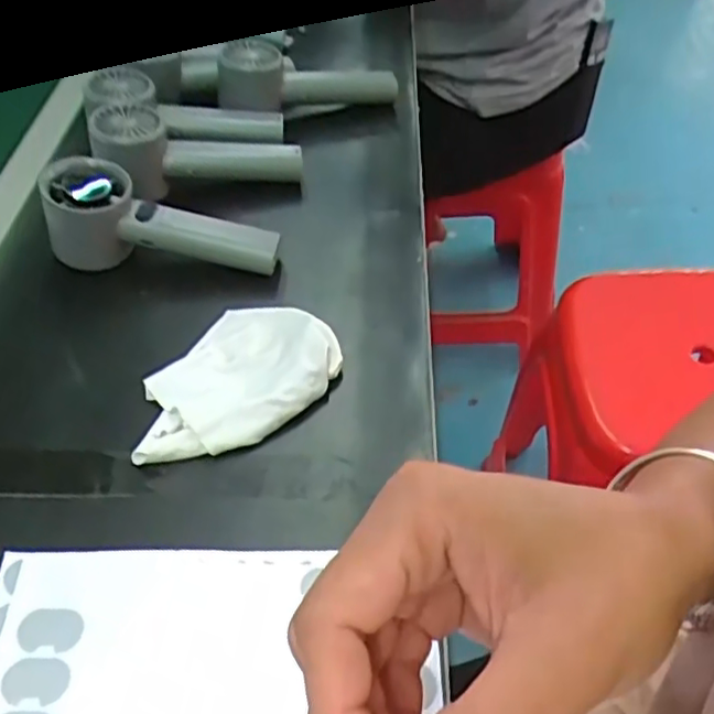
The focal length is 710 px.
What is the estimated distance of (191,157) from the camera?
0.583 m

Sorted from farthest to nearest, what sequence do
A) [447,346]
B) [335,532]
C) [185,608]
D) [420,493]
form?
[447,346], [335,532], [185,608], [420,493]

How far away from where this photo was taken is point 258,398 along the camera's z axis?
0.410 meters

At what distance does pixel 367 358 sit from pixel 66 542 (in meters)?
0.202

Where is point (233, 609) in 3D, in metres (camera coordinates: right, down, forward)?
(-0.058, 0.119, 0.331)

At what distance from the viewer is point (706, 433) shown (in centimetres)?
32.3

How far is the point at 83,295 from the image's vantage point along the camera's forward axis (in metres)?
0.497

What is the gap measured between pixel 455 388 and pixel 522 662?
131.1 centimetres

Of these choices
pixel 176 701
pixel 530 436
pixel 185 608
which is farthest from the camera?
pixel 530 436

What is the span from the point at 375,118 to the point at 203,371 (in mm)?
390

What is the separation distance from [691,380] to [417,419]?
2.666ft

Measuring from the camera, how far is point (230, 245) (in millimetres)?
500

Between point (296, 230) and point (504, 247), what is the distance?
1.260m

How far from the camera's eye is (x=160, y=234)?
1.616 feet

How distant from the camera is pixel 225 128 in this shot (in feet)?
2.089

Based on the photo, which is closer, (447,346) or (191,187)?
(191,187)

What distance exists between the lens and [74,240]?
48.7 centimetres

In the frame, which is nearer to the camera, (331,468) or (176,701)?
(176,701)

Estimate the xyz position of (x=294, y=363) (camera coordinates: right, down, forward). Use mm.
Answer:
(-37, 4, 421)

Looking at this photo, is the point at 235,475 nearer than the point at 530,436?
Yes

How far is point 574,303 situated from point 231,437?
2.097 ft

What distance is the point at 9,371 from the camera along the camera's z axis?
43.4 cm

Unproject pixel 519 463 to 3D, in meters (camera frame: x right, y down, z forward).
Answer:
(0.314, 0.206, 1.366)
